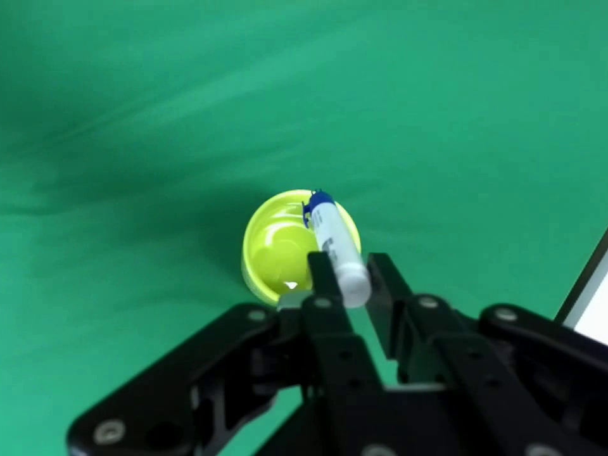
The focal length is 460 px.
<question>Relative to the camera, is the mug at (265, 253) nearer than the marker at (335, 237)?</question>
<answer>No.</answer>
<question>Point (132, 387) is how far from the camera (cm)? Use a full sentence.</question>
<answer>The distance between the camera and point (132, 387) comes out to 9 centimetres.</answer>
<question>Which is farther from the spot the photo was taken from, point (341, 254) or point (145, 49)? Use a full sentence.</question>
<answer>Given point (341, 254) and point (145, 49), the farther one from the lens is point (145, 49).</answer>
<question>what is distance of point (68, 75) to the camera
(in cm) Tell me briefly.</question>
<answer>Point (68, 75) appears at a camera distance of 43 centimetres.</answer>
